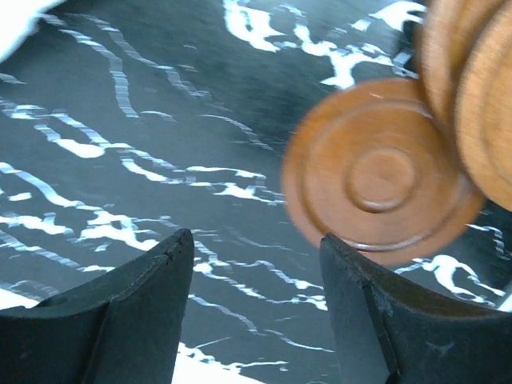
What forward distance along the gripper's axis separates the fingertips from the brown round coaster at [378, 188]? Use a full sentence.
Along the gripper's pointing direction, the brown round coaster at [378, 188] lies ahead of the fingertips by 4.5 centimeters.
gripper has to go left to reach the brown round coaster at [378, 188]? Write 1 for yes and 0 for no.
0
